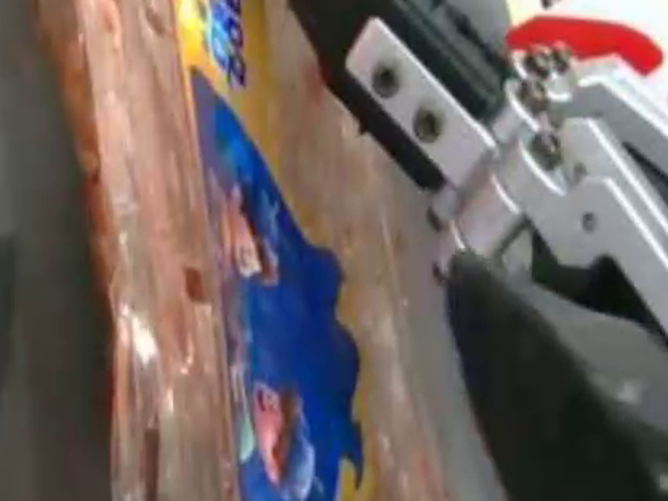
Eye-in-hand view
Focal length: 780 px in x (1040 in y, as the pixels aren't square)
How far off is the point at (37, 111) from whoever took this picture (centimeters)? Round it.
Roughly 14 centimetres.
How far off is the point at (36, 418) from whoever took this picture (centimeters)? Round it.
Roughly 12 centimetres.
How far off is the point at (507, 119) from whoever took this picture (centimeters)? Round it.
Roughly 15 centimetres.
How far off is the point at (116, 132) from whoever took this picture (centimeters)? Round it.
Roughly 12 centimetres.
